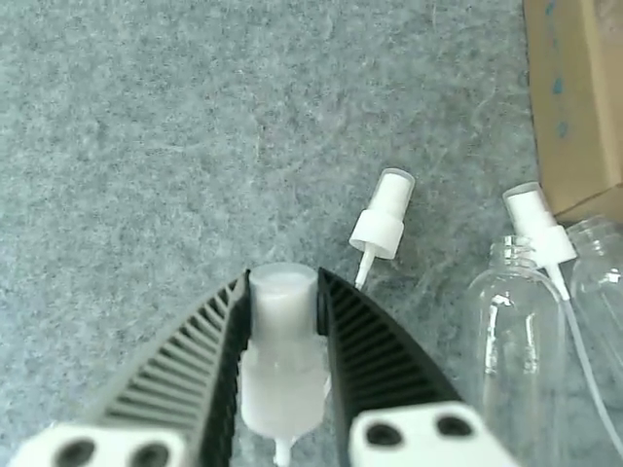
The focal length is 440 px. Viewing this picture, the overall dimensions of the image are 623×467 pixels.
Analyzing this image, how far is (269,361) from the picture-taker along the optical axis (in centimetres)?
13.0

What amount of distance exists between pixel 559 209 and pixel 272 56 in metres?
0.162

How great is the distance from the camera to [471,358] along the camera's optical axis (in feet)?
0.651

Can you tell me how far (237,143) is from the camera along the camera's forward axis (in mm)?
224

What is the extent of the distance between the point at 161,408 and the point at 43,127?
0.204 metres

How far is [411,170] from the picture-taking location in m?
0.219

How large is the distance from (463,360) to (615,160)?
102 millimetres

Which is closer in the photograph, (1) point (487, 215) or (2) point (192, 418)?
(2) point (192, 418)

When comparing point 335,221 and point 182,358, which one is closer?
point 182,358

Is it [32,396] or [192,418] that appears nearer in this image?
[192,418]

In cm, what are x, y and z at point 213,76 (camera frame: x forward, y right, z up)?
(23.4, -5.1, 8.6)

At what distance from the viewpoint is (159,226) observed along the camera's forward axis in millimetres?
215

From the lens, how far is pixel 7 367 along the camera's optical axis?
20.2cm

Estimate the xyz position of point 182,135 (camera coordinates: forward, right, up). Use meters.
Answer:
(0.226, -0.066, 0.052)

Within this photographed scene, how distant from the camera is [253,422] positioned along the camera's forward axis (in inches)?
5.40

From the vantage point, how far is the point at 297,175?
0.719 feet

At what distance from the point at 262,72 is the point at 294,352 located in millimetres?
162
